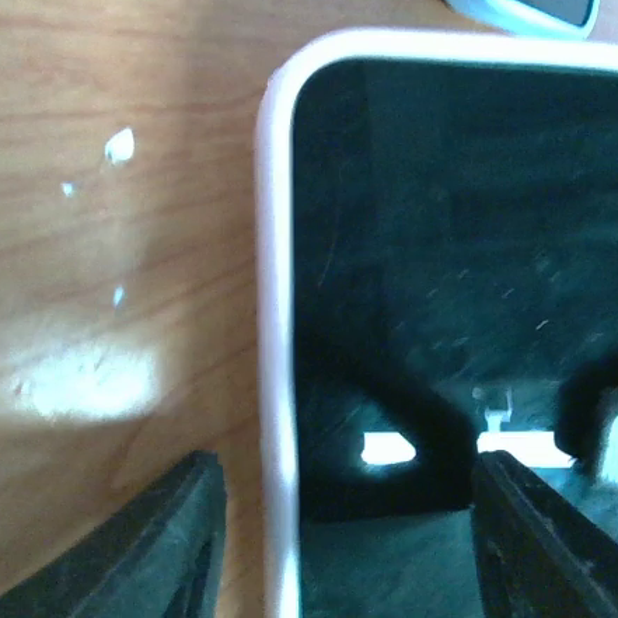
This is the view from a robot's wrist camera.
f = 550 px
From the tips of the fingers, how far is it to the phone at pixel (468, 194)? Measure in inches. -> About 2.1 in.
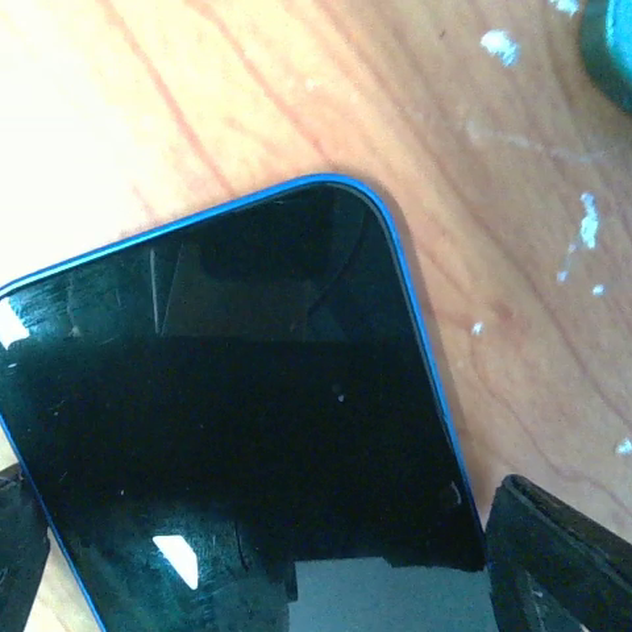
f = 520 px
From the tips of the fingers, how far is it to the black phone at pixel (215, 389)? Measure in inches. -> About 0.9 in.
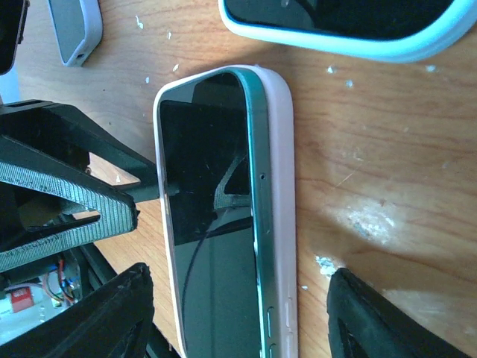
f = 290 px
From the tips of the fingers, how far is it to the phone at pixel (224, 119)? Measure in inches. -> About 2.0 in.
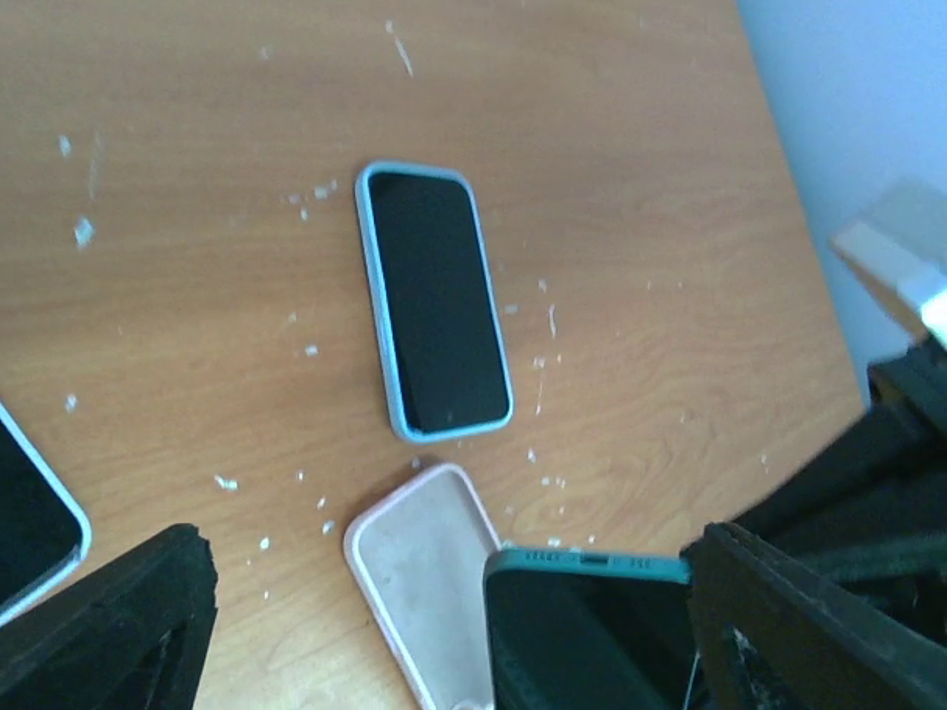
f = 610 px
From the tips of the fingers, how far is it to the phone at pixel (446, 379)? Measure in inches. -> About 9.1 in.
